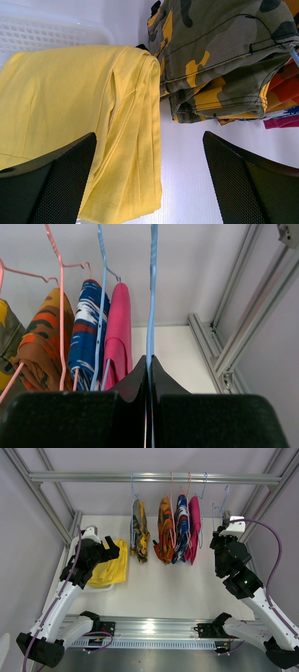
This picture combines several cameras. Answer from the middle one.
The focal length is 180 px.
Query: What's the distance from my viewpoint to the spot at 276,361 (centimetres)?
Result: 47.8 cm
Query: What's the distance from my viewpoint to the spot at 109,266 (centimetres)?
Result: 57.6 cm
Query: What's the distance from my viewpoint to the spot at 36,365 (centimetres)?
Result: 28.2 cm
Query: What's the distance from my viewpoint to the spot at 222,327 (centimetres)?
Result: 76.6 cm
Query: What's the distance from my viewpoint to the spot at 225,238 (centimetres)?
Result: 55.6 cm
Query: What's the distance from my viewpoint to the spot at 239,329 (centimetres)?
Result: 43.8 cm
